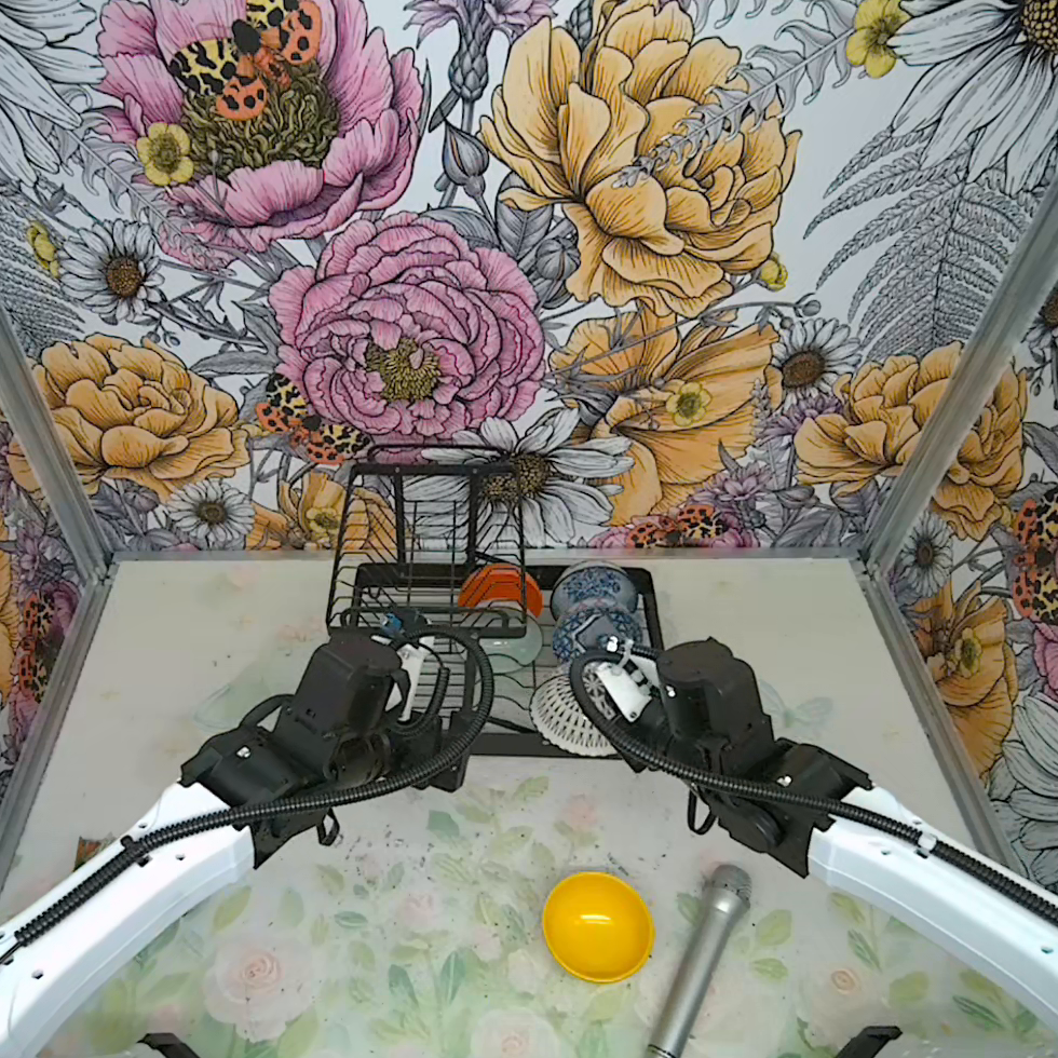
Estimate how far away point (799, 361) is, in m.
1.04
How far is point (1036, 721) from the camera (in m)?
0.95
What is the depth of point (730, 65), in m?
0.80
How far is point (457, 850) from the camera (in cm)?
94.0
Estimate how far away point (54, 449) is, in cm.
110.1
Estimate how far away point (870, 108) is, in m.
0.82
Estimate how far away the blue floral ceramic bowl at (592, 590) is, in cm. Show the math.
Real size ≈ 11.4 cm
Opposite edges: (550, 597), (633, 584)
Apparent size = √((633 − 550)² + (597 − 584)²) = 84 px
Focal length ≈ 820 px
Depth = focal length × real size / apparent size = 820 × 11.4 / 84 = 111.3 cm
